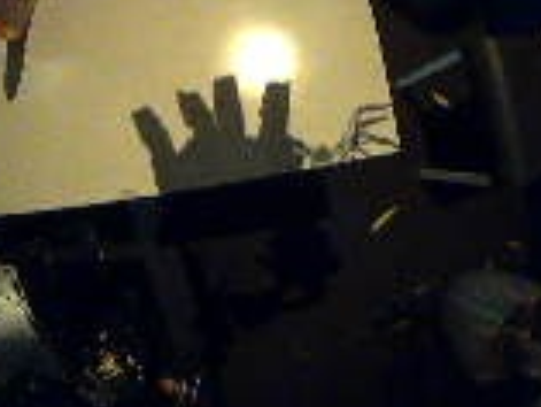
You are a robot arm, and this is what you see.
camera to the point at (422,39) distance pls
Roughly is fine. Maybe 35 inches.
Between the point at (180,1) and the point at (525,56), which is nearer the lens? The point at (180,1) sits closer.
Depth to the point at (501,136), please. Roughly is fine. Close to 19 inches.
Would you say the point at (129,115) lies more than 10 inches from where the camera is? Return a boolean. False
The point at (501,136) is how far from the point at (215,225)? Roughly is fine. I get 37 inches.
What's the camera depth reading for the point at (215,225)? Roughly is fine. I'd say 38 inches.
